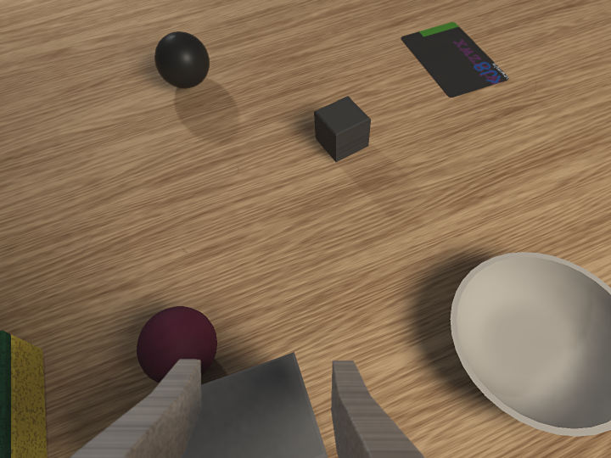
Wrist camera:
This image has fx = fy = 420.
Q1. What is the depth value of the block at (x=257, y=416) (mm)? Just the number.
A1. 159

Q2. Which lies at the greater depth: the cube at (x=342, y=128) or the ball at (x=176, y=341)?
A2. cube

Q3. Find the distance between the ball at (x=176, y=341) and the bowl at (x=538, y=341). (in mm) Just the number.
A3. 186

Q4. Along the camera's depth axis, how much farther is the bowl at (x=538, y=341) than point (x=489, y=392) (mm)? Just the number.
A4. 31

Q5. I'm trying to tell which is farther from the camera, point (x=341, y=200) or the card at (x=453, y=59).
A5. card at (x=453, y=59)

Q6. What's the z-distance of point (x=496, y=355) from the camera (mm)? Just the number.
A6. 221

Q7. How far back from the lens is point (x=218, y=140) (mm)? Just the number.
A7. 322

